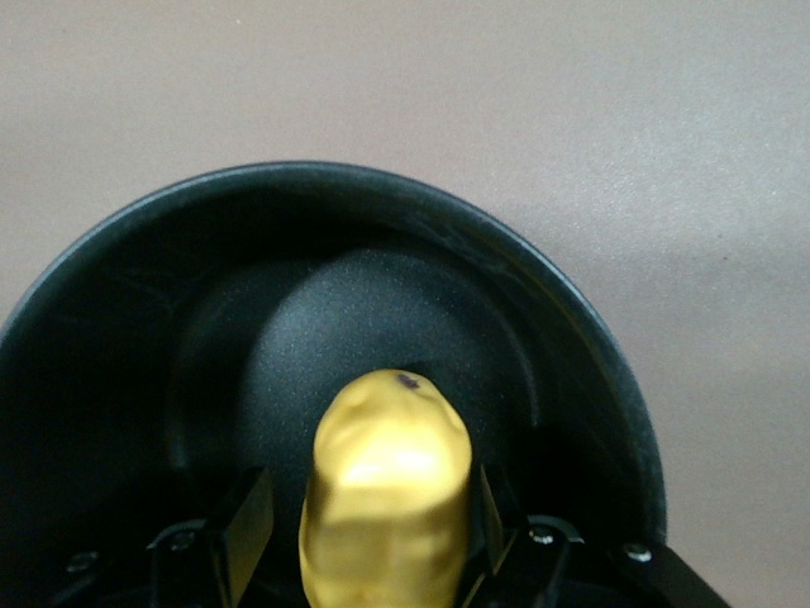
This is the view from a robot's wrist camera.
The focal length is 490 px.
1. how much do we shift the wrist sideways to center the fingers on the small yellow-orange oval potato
right: 0.4 cm
